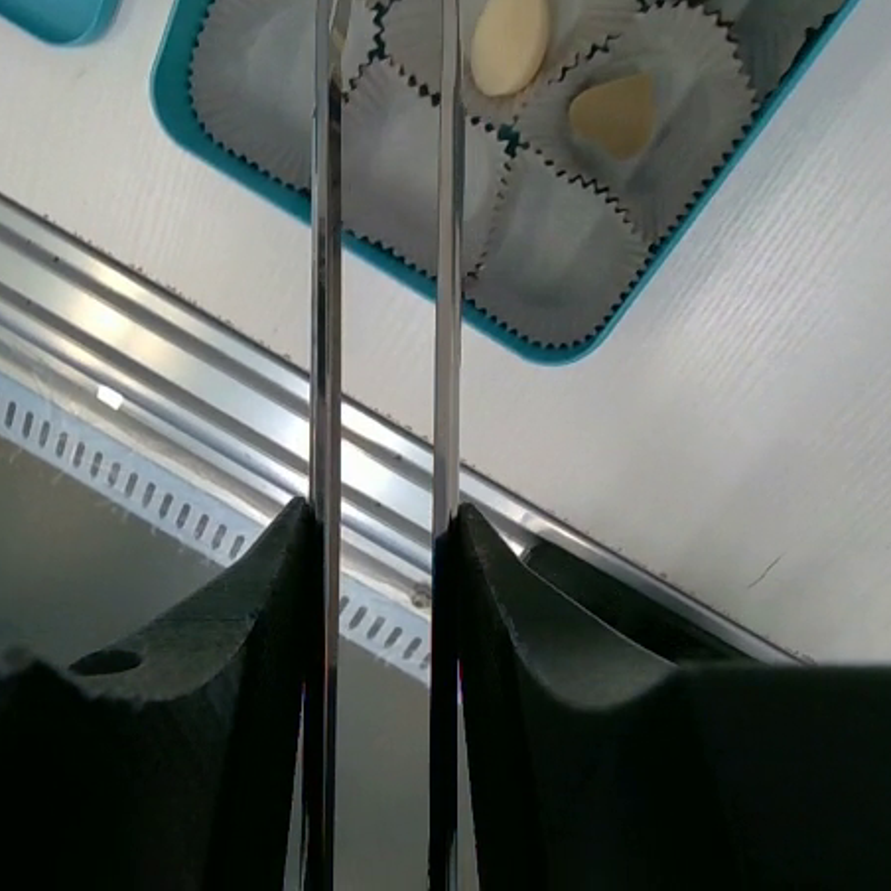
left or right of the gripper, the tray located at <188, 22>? left
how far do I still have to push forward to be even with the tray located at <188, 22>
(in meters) 0.195m
